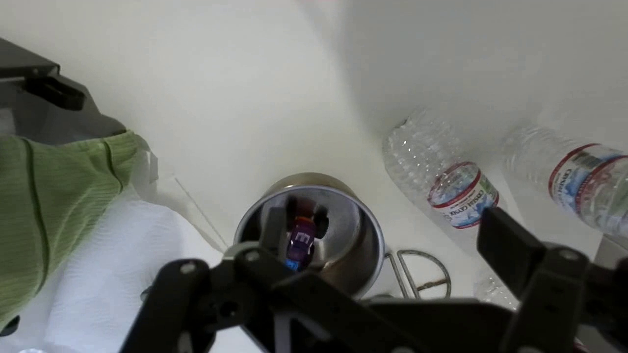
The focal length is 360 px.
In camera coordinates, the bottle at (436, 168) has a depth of 377 millimetres.
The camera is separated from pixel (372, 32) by 369 millimetres.
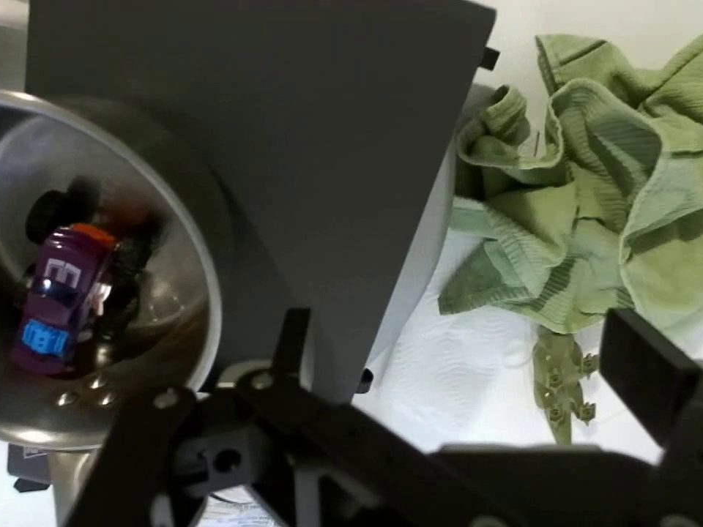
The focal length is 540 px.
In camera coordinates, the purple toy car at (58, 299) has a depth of 243 millimetres.
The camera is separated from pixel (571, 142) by 457 millimetres.
